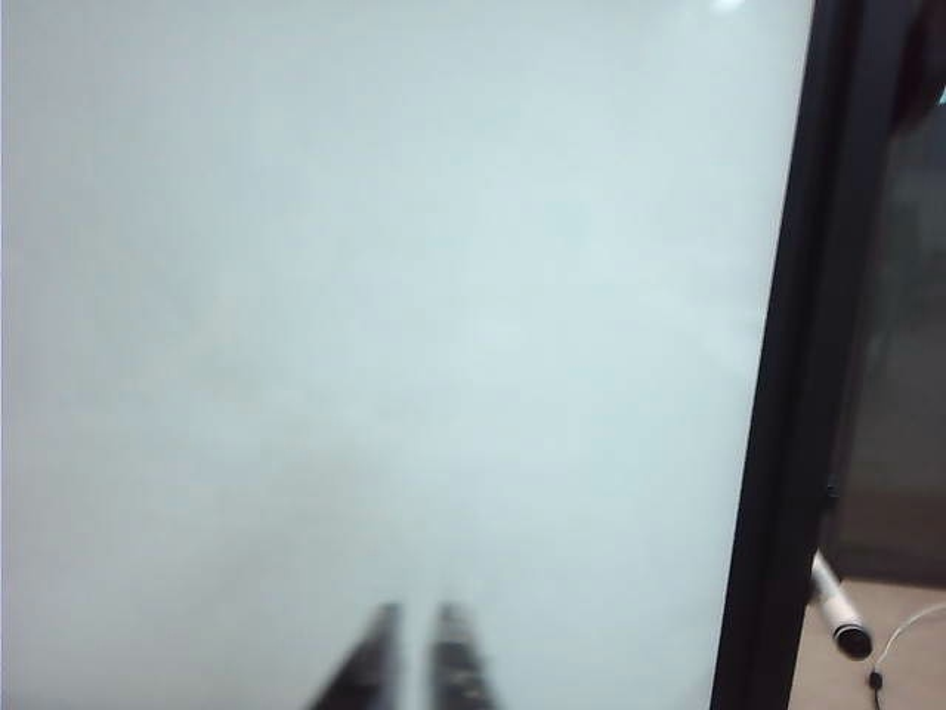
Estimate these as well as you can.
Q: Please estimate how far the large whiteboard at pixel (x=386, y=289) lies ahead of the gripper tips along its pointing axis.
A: about 256 mm
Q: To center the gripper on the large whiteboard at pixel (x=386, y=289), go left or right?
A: left
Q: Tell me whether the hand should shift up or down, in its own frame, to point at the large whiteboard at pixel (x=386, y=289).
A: down
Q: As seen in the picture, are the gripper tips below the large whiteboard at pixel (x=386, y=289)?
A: yes
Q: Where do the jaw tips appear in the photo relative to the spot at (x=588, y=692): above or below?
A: above
